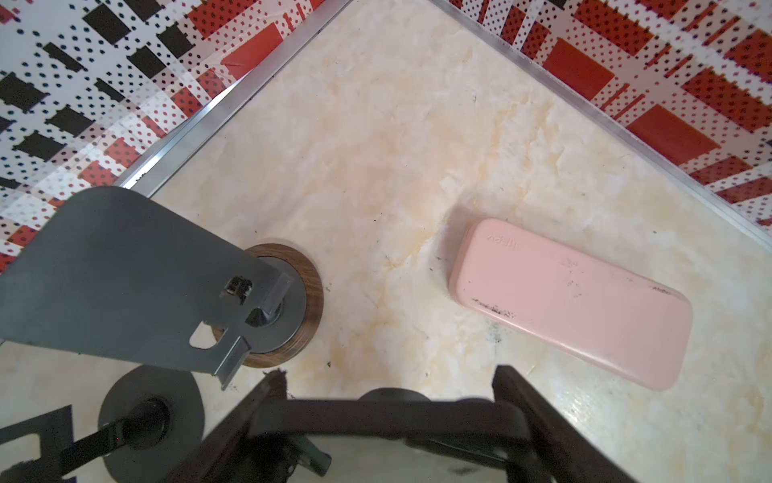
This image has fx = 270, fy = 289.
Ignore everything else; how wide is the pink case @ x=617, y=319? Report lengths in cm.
6.6 cm

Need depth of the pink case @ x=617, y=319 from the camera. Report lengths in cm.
19.1 cm

